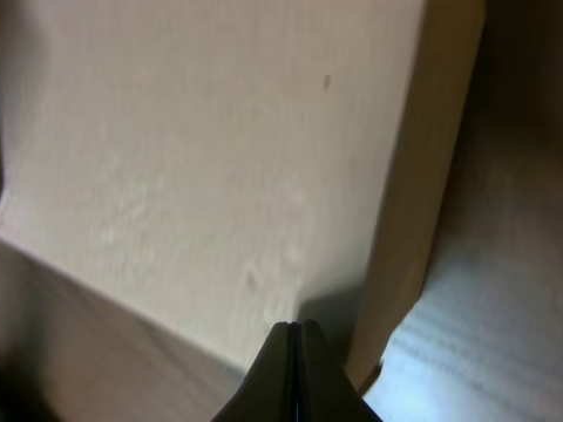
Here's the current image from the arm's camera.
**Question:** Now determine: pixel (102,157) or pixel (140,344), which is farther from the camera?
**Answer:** Pixel (140,344)

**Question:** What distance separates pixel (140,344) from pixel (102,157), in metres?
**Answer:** 0.199m

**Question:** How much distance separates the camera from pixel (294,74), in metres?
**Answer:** 0.095m

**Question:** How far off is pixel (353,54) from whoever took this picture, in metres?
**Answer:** 0.088m

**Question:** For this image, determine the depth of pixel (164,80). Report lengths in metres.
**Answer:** 0.118m

